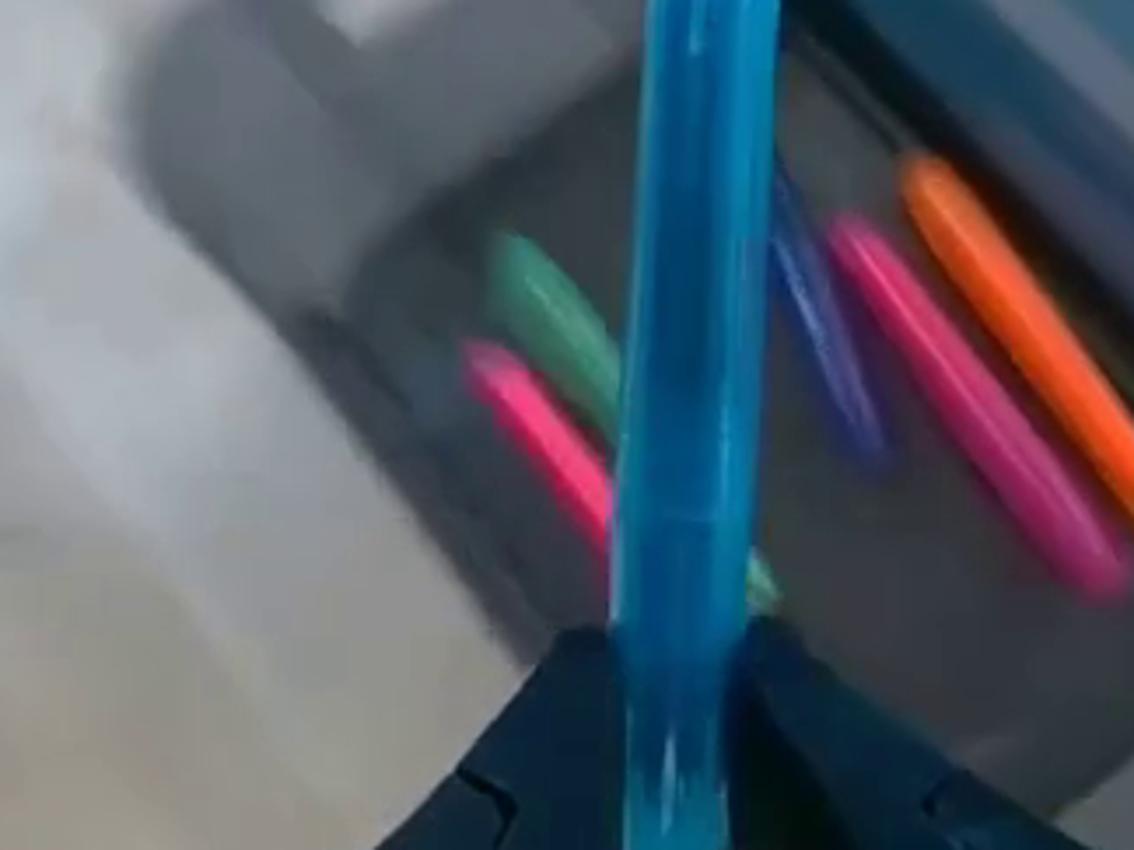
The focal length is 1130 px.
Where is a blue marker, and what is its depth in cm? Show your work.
Location: (687, 264)
Edges: (626, 373), (765, 382)
Apparent span = sqrt((765 - 626)^2 + (382 - 373)^2) = 139 px
True span ≈ 1.2 cm
Distance from the camera = focal length * true span / apparent span = 1130 * 1.2 / 139 = 9.8 cm
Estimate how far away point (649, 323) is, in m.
0.096
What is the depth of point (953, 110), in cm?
22.5
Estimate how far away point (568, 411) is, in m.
0.229
